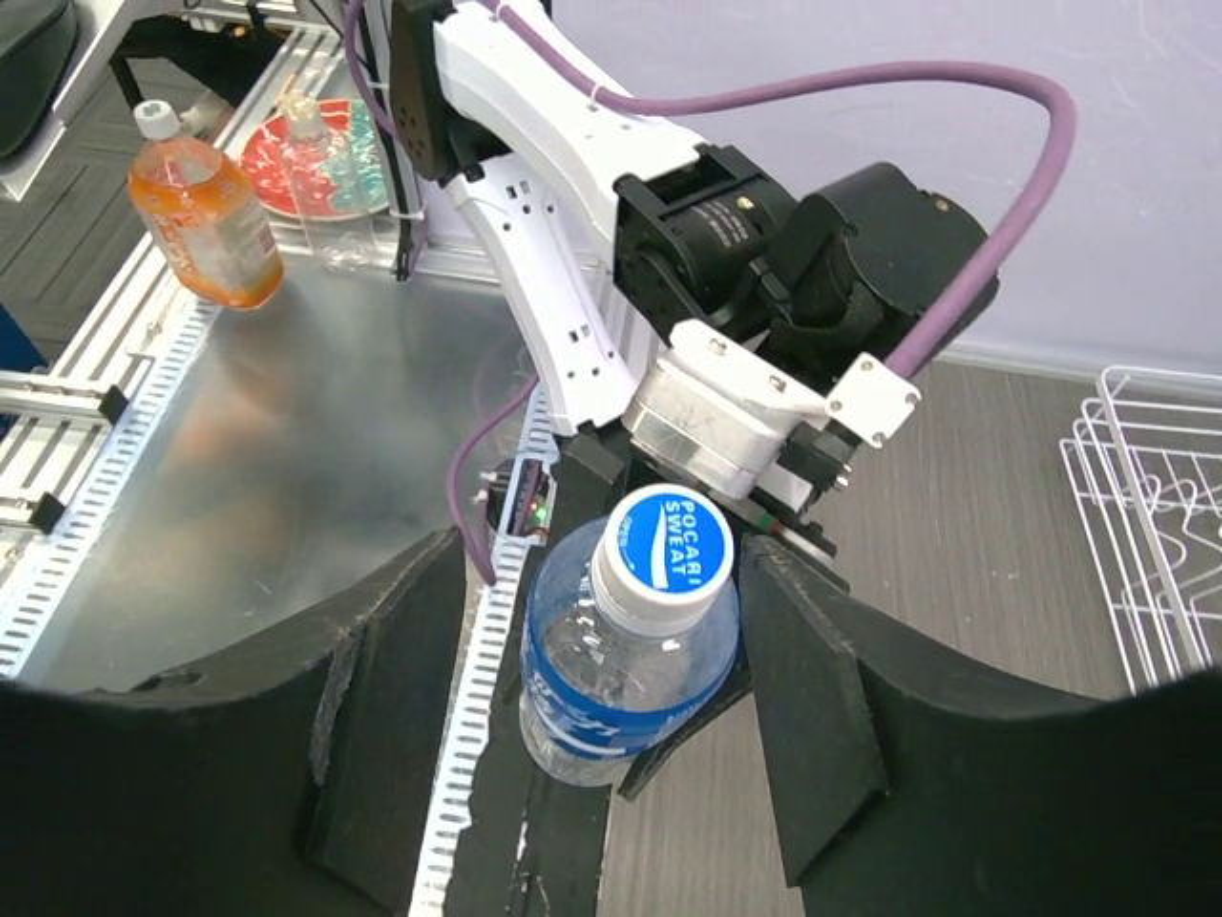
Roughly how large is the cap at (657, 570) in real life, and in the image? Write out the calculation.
True span ~ 3.5 cm
Opposite edges: (628, 630), (696, 493)
Span in the image = sqrt((696 - 628)**2 + (630 - 493)**2) = 153 px
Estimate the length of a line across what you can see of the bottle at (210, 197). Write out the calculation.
True span ~ 10.5 cm
Opposite edges: (151, 234), (247, 175)
Span in the image = sqrt((247 - 151)**2 + (234 - 175)**2) = 113 px
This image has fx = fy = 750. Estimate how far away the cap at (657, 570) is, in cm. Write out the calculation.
Depth = focal length * true span / span in the image = 750 * 3.5 / 153 = 17.2 cm
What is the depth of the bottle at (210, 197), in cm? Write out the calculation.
Depth = focal length * true span / span in the image = 750 * 10.5 / 113 = 69.7 cm
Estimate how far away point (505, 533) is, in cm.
65.9
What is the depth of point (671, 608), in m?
0.16
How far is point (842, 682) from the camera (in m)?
0.08
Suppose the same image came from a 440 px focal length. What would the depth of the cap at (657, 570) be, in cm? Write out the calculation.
Depth = focal length * true span / span in the image = 440 * 3.5 / 153 = 10.1 cm
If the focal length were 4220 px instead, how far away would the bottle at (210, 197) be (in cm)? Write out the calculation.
Depth = focal length * true span / span in the image = 4220 * 10.5 / 113 = 392.1 cm
